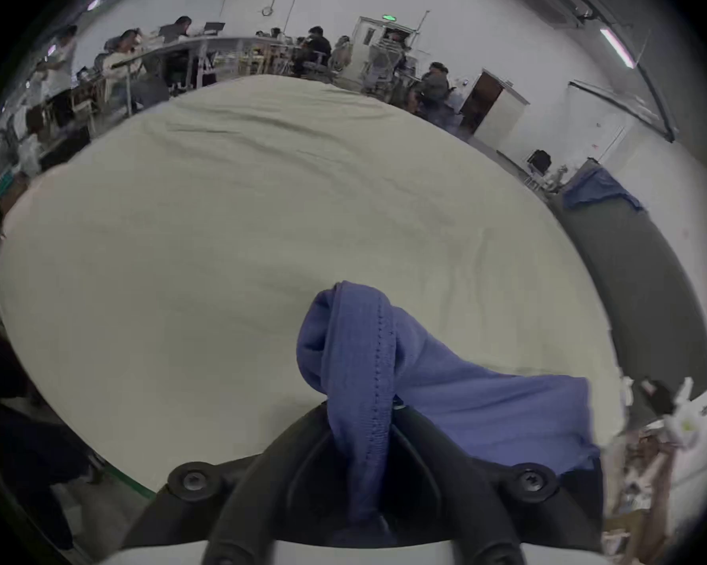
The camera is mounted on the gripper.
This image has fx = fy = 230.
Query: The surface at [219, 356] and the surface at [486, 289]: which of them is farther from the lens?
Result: surface at [486, 289]
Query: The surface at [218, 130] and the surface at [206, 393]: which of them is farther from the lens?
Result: surface at [218, 130]
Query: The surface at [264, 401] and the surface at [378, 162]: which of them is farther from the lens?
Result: surface at [378, 162]
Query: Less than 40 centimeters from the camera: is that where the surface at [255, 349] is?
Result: Yes
